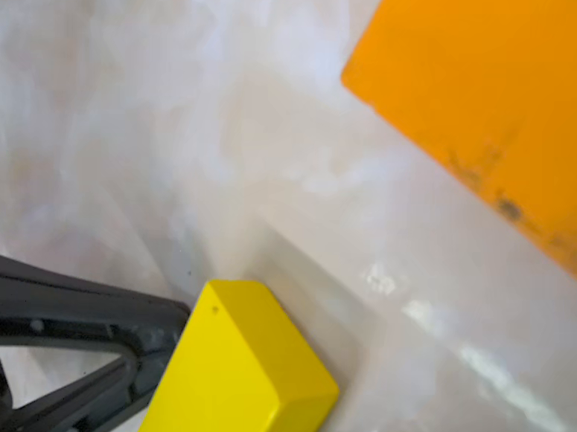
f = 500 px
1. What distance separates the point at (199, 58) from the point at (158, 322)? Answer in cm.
5.9
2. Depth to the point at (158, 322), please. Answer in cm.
10.2
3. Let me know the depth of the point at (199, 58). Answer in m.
0.122
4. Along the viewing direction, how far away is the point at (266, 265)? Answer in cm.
10.4
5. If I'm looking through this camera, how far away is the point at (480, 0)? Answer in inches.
2.6
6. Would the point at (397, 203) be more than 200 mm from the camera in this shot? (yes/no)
no
